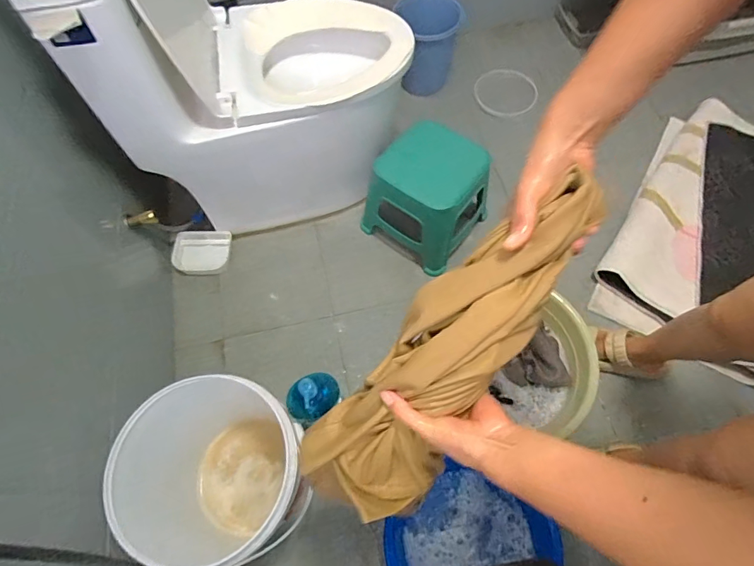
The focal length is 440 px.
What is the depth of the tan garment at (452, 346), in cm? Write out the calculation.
Opposite edges: (591, 176), (331, 496)
Actual size ≈ 39.8 cm
Size in pixels = √((591 − 331)² + (496 − 176)²) = 412 px
Depth = focal length × actual size / size in pixels = 440 × 39.8 / 412 = 42.5 cm
